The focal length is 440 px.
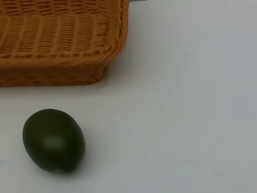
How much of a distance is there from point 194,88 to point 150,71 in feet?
0.207

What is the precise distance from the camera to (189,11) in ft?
2.196

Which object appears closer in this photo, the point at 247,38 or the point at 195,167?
the point at 195,167

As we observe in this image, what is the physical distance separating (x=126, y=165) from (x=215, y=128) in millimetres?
112

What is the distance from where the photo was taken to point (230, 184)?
0.441 metres

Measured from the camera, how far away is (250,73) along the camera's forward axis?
560mm

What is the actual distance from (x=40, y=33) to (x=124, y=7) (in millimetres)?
146

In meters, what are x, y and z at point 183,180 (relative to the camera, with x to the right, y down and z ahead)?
(0.056, 0.085, 0.447)

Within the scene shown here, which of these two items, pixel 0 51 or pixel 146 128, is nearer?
pixel 146 128

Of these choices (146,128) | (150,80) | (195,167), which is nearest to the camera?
(195,167)

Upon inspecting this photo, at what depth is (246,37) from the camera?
2.013 ft

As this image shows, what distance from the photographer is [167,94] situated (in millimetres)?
540

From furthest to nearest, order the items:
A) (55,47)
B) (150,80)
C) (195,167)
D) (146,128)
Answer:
(55,47), (150,80), (146,128), (195,167)

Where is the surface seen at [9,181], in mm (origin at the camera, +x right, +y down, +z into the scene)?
(-123, 88, 460)

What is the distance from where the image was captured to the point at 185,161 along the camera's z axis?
466 millimetres

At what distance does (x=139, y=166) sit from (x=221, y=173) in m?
0.085

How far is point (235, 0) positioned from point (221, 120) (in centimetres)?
25.5

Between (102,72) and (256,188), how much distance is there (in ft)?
0.738

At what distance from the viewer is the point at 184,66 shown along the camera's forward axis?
57.8cm

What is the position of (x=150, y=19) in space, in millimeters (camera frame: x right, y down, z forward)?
(33, -112, 661)

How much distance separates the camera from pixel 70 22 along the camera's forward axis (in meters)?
0.661

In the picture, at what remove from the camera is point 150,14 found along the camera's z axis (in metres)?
0.670

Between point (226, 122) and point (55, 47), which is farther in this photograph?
point (55, 47)
